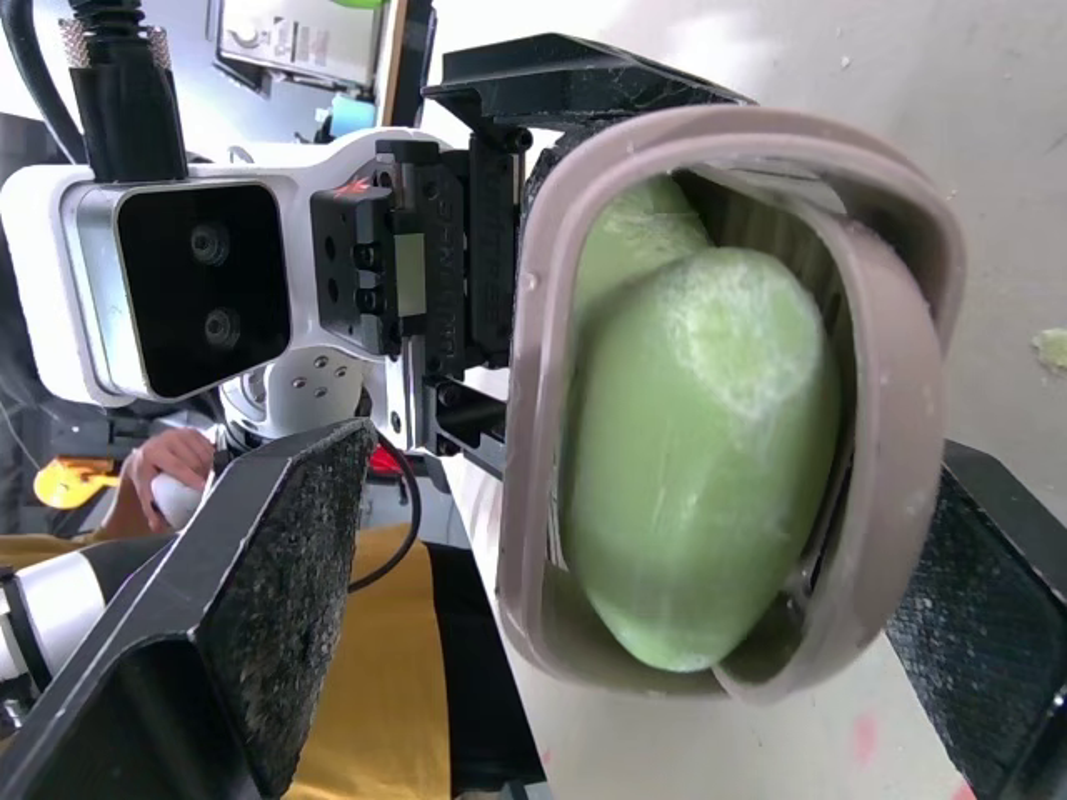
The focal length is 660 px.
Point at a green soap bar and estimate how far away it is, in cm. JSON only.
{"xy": [701, 450], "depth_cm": 5.8}
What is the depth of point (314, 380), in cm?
26.3
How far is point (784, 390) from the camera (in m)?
0.058
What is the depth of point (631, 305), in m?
0.064
